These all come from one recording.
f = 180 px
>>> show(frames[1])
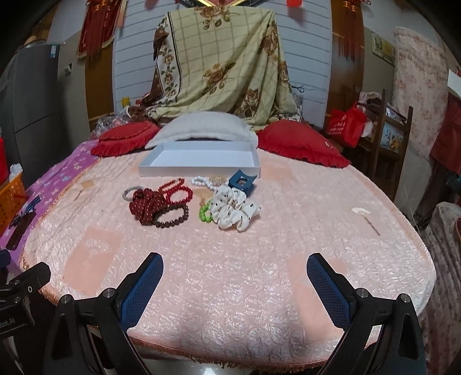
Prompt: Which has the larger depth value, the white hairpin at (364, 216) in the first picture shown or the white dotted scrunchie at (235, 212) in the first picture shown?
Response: The white hairpin is the farther one.

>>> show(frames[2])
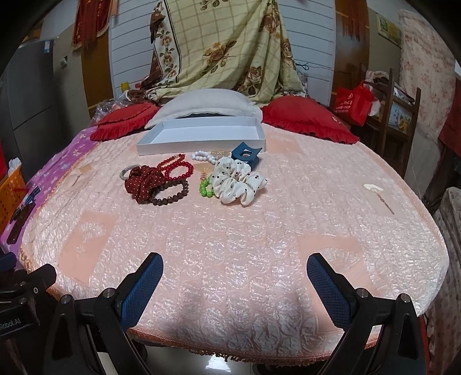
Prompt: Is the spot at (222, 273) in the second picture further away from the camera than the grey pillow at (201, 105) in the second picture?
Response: no

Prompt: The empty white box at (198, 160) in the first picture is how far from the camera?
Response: That's 0.539 meters.

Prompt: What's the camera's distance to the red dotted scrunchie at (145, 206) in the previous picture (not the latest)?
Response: That's 0.300 meters.

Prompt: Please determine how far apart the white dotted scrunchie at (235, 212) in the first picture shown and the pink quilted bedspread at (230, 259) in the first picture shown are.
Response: They're about 0.081 meters apart.

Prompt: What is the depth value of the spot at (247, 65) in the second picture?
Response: Depth: 0.848 meters.

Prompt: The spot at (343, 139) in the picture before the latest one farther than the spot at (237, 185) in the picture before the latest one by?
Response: It's 0.609 meters farther away.

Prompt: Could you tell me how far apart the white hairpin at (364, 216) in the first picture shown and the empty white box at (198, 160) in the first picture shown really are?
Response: ~0.499 meters

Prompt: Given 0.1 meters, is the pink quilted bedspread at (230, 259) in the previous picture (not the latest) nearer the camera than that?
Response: no

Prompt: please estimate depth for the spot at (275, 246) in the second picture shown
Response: I'd estimate 0.219 meters.

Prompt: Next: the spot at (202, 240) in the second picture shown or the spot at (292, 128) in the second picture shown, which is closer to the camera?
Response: Should be the spot at (202, 240) in the second picture shown.

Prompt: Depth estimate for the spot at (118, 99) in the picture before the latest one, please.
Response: Approximately 1.074 meters.

